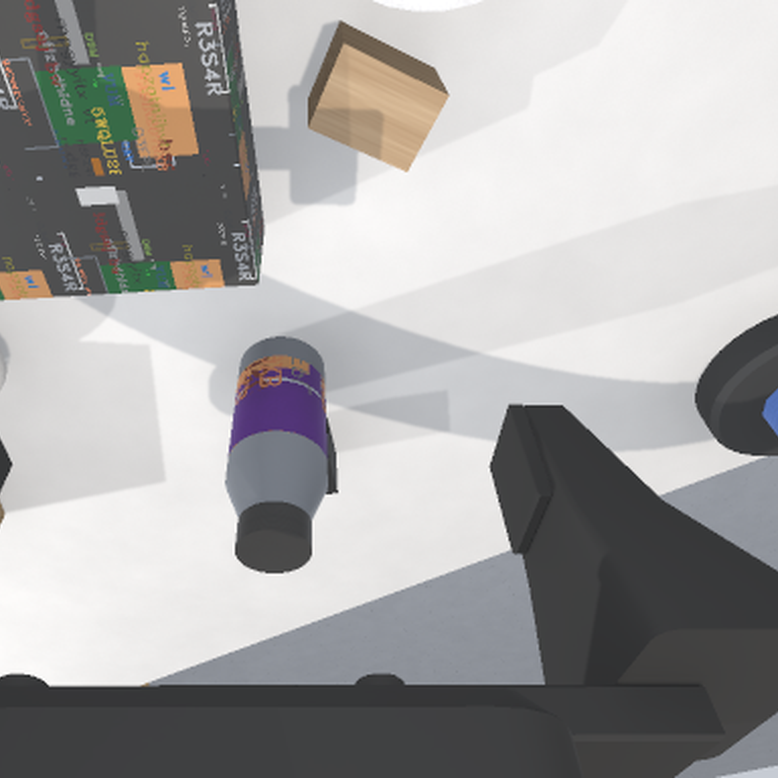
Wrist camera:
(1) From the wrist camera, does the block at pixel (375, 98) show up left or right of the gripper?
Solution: right
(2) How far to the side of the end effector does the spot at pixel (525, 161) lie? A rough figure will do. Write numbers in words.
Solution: right: ten centimetres
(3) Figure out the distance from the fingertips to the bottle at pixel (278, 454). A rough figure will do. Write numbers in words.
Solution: fifteen centimetres
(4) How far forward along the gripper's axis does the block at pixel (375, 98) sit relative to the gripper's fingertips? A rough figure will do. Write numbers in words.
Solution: fourteen centimetres
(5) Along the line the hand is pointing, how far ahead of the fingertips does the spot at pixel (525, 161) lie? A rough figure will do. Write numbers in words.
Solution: seventeen centimetres
